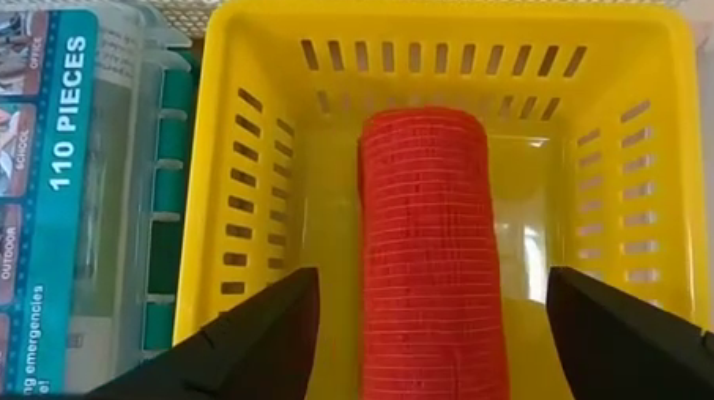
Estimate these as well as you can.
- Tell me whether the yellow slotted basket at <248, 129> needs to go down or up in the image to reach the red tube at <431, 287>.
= down
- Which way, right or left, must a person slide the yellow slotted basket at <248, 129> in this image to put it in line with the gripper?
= right
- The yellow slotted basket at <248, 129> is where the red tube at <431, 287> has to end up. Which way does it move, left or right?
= left
